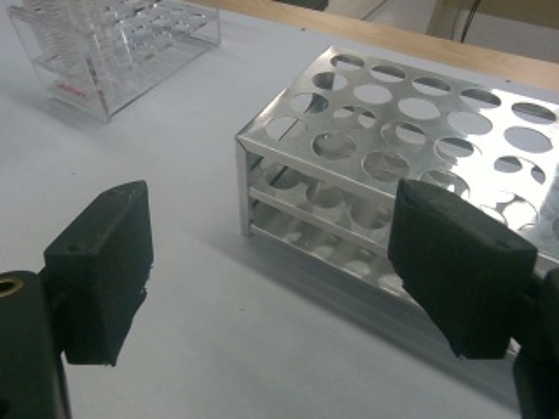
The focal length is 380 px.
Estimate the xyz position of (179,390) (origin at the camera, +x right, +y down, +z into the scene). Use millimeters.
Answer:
(-45, 81, 166)

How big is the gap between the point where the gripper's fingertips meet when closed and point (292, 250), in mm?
103

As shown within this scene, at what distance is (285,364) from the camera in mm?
178

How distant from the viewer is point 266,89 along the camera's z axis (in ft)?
1.083

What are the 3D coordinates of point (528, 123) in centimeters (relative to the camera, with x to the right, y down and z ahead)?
(11.2, -3.9, 18.2)

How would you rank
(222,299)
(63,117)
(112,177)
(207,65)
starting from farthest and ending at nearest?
1. (207,65)
2. (63,117)
3. (112,177)
4. (222,299)

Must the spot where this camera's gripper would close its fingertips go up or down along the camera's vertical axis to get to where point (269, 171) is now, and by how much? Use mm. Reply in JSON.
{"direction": "up", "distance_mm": 26}

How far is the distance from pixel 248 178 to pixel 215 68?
20.5 centimetres

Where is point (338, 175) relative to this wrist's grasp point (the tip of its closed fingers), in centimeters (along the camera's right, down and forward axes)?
(2.5, -2.0, 4.2)

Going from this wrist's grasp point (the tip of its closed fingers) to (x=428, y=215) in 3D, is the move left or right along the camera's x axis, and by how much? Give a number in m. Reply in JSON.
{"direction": "right", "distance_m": 0.034}

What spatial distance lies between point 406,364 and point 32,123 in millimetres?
314

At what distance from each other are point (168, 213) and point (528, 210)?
0.182 meters

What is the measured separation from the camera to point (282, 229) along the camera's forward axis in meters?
0.215

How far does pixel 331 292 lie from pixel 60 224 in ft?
0.550

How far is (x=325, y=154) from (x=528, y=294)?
105 millimetres

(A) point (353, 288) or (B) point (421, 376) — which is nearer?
(B) point (421, 376)

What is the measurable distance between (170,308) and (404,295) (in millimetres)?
117

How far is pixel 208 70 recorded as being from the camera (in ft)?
1.145

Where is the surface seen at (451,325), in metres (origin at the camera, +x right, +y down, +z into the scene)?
(0.035, 0.024, 0.082)

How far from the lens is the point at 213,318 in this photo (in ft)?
0.623

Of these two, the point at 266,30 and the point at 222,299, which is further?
the point at 266,30

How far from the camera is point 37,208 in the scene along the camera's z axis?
0.231 meters

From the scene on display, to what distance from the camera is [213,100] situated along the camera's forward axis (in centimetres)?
31.7

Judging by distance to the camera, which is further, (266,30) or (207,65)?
(266,30)

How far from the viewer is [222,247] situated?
8.63 inches

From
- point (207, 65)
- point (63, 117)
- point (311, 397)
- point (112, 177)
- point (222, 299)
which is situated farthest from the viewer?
point (207, 65)

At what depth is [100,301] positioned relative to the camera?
0.068 metres
